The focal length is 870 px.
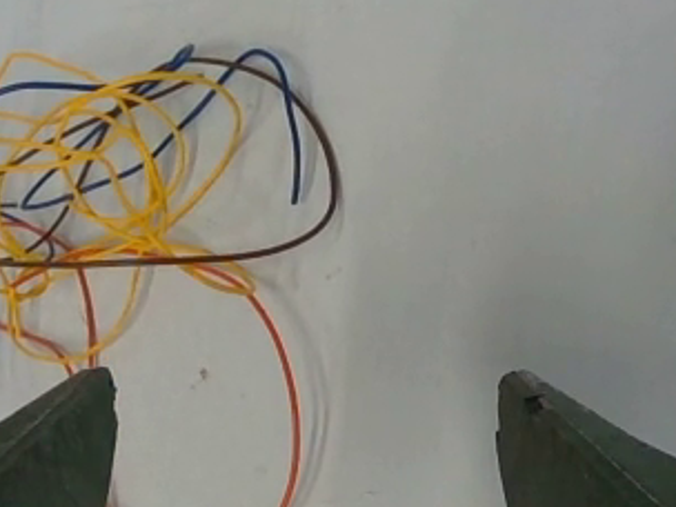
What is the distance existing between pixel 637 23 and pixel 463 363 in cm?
9.0

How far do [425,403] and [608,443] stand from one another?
4.67 inches

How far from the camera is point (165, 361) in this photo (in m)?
0.29

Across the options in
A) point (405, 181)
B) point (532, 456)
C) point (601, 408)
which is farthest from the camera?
point (405, 181)

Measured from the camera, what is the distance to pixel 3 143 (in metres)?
0.37

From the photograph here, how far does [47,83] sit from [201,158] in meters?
0.10

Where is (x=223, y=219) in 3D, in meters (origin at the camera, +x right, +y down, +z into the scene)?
(-0.037, -0.011, 0.281)

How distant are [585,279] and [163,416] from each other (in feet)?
0.50

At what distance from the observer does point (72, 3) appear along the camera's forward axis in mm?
354

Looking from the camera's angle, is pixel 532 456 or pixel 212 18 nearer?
pixel 532 456

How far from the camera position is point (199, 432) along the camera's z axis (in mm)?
276

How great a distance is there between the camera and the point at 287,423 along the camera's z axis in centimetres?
25.3

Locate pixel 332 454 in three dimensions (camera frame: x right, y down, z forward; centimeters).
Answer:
(-0.2, 5.6, 24.1)

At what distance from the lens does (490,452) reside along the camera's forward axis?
211mm

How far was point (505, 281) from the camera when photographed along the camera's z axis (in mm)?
215

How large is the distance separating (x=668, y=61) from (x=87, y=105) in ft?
0.71

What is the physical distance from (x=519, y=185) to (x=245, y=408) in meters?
0.11

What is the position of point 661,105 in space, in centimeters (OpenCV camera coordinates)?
(7.2, -3.3, 19.7)

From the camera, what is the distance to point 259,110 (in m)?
0.28

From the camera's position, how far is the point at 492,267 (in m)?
0.22

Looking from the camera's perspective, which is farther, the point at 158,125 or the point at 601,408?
the point at 158,125

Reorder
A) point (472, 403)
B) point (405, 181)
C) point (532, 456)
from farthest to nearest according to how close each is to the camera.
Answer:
point (405, 181), point (472, 403), point (532, 456)
